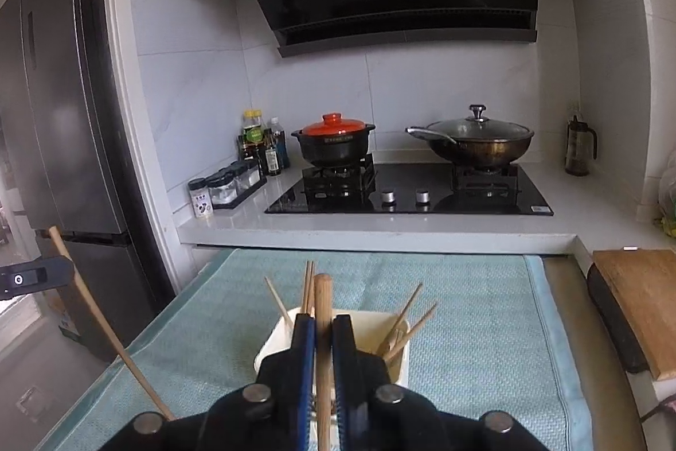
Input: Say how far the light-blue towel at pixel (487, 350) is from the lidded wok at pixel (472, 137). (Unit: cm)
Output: 54 centimeters
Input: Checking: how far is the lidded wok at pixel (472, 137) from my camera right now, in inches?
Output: 32 inches
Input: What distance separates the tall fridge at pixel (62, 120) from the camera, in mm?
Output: 882 millimeters
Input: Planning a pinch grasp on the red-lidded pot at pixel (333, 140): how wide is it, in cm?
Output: 21 centimeters
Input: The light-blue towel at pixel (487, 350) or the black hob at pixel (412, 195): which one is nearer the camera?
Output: the light-blue towel
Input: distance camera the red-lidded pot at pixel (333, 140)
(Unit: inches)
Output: 38 inches
